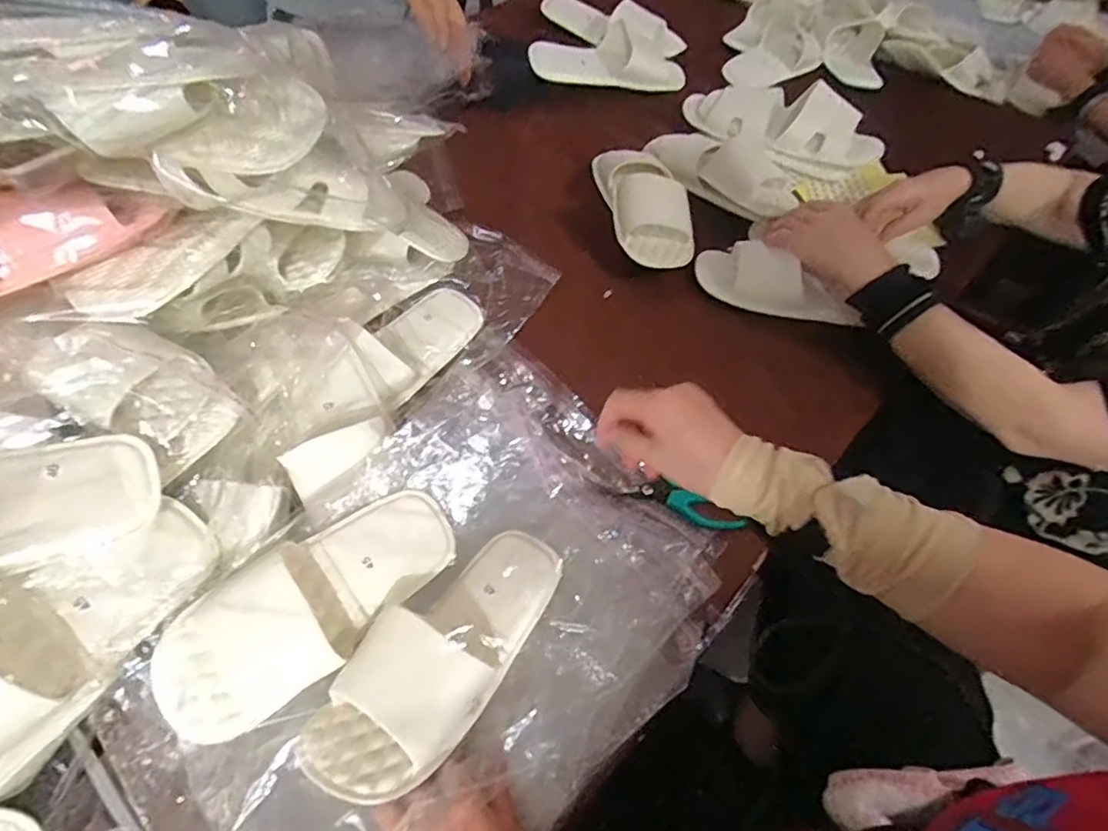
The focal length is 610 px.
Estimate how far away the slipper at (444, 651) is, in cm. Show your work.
Edges: (519, 531), (341, 800)
Physical size across the view ≈ 24.6 cm
Size in pixels = √((519 - 341)² + (800 - 531)²) = 323 px
Depth = focal length · physical size / size in pixels = 610 · 24.6 / 323 = 46.5 cm
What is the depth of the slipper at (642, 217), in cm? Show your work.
Edges: (626, 149), (672, 269)
Physical size across the view ≈ 16.6 cm
Size in pixels = √((672 - 626)² + (269 - 149)²) = 129 px
Depth = focal length · physical size / size in pixels = 610 · 16.6 / 129 = 78.5 cm
